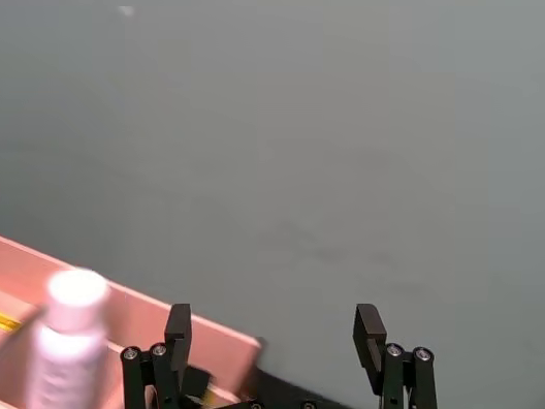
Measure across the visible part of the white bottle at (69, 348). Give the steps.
True size ≈ 4.3 cm
Opposite edges: (33, 341), (104, 356)
Size in pixels = √((104 − 33)² + (356 − 341)²) = 73 px
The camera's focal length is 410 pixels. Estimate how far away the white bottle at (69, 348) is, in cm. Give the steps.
Distance = focal length × true size ÷ size in pixels = 410 × 4.3 ÷ 73 = 24.2 cm
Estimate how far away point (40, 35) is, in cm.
47.2
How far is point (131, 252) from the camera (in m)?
0.515
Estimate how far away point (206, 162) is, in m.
0.463
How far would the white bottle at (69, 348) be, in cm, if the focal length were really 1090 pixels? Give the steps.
Distance = focal length × true size ÷ size in pixels = 1090 × 4.3 ÷ 73 = 64.2 cm
